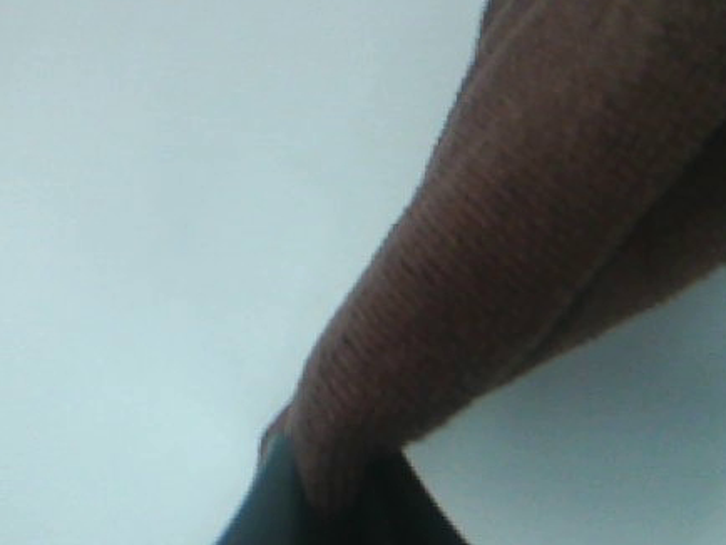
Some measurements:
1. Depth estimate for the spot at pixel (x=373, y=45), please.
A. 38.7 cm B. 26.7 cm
B.
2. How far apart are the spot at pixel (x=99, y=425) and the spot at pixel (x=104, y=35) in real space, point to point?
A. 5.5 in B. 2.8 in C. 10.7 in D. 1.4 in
A.
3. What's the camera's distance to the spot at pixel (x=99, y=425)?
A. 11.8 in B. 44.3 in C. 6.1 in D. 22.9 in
A.
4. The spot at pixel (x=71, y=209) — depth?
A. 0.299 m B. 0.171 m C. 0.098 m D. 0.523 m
A.
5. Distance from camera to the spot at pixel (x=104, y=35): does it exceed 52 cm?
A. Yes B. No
B.
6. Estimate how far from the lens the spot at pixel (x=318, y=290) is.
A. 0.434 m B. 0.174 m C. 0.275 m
C.
